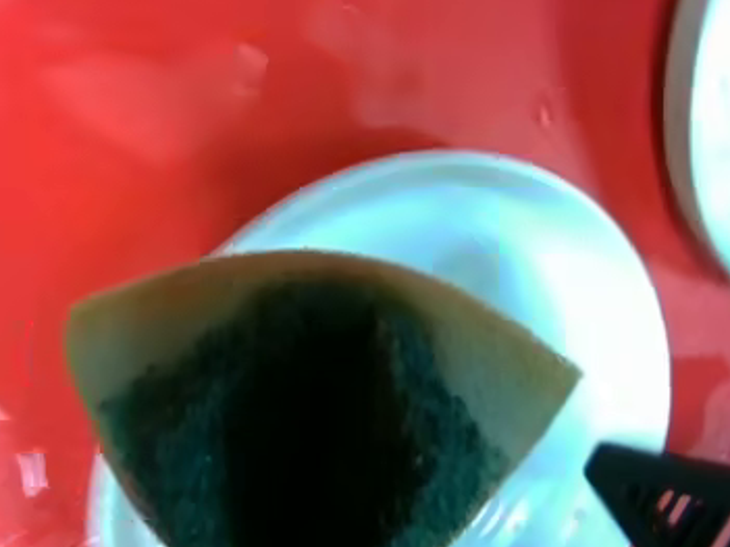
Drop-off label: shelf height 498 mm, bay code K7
<question>Please report the distance between the lens and point x=134, y=188.</question>
<answer>16.3 cm</answer>
<question>Estimate the camera's range to point x=587, y=150.</question>
<answer>22.5 cm</answer>
<question>Please verify whether the lens is less than 11 cm from point x=701, y=102.</question>
<answer>no</answer>
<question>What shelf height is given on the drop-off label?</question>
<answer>498 mm</answer>
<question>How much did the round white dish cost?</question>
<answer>Can't tell from the photo</answer>
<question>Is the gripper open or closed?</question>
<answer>Can't tell, too little of it shows</answer>
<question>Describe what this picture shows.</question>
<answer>A curved, sponge-like piece with a tan edge and a dark green face is close to the camera, over a round white dish on a shiny red surface, with part of another white object at the top right and a black piece at the lower right.</answer>
<question>What distance separates the yellow-green sponge at x=310, y=421 from the camera?</question>
<answer>7.1 cm</answer>
